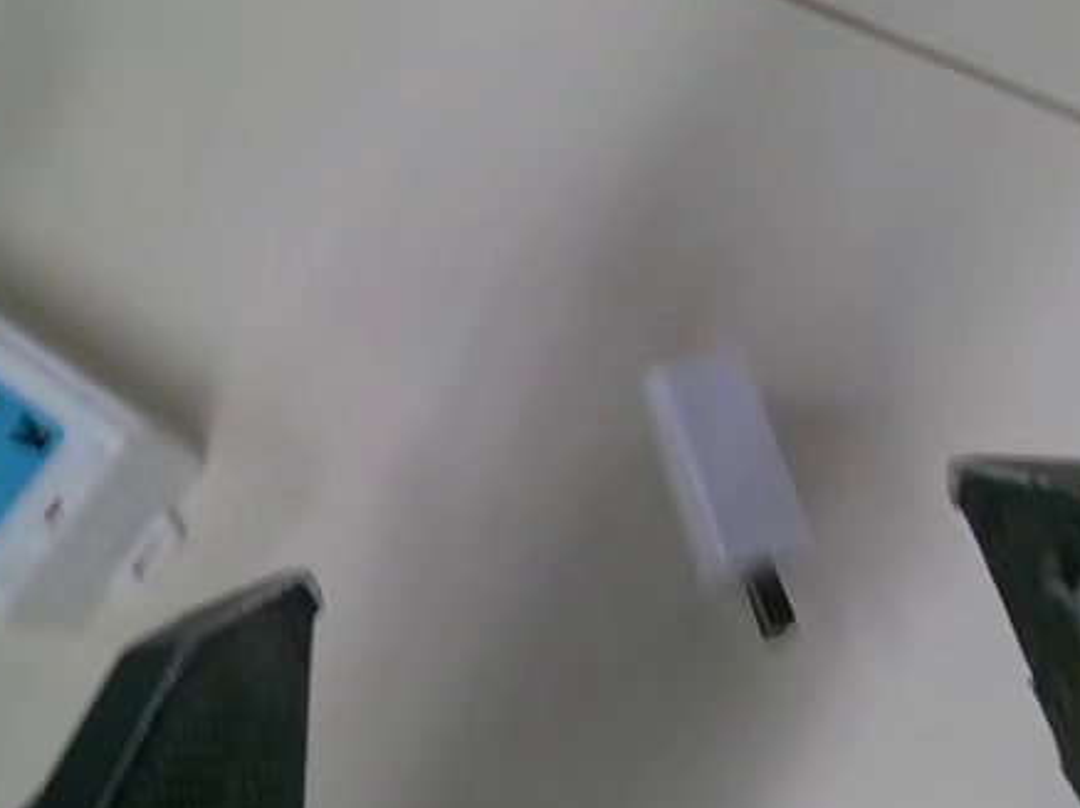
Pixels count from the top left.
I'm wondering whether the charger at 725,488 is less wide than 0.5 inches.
No
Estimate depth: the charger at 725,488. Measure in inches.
The depth is 8.8 inches.
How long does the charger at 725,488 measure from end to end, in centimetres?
6.9 centimetres, roughly.
